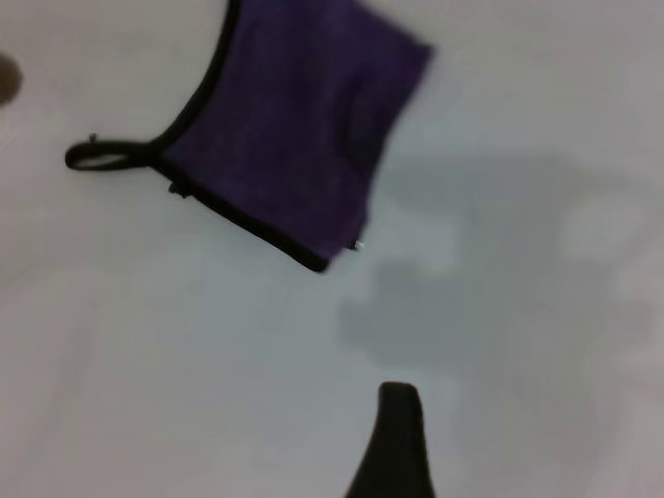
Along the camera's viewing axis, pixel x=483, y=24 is 342 mm out.
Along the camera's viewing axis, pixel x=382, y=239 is 342 mm out.
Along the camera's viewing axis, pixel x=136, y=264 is 350 mm out.
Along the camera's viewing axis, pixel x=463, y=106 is 341 mm out.
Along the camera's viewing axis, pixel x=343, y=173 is 340 mm out.
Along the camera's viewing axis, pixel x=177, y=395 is 348 mm out.
